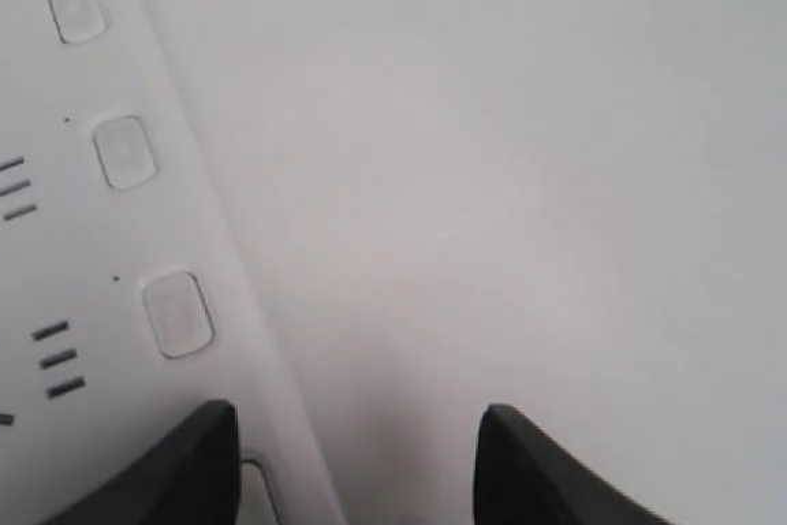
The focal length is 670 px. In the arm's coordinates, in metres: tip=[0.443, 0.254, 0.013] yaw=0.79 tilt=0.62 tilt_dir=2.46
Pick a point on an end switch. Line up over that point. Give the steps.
End switch: pixel (257, 513)
Spot straight below the gripper: (361, 486)
Error right in the image: about -0.020 m
Error up in the image: about -0.006 m
Image right, in the arm's axes = (cos(yaw), sin(yaw)) = (cos(0.79), sin(0.79)) = (0.704, 0.710)
Image up, in the arm's axes = (-sin(yaw), cos(yaw)) = (-0.710, 0.704)
Move = error right * image right + error up * image up = -0.020 * (0.704, 0.710) + (-0.006) * (-0.710, 0.704) = (-0.010, -0.018) m
Goal = tip + move = (0.443, 0.254) + (-0.010, -0.018) = (0.433, 0.236) m
Length of the move = sqrt((-0.010)^2 + (-0.018)^2) = 0.021 m
Lined up before moving (within 0.02 m)? 0.021 >= 0.02, so no
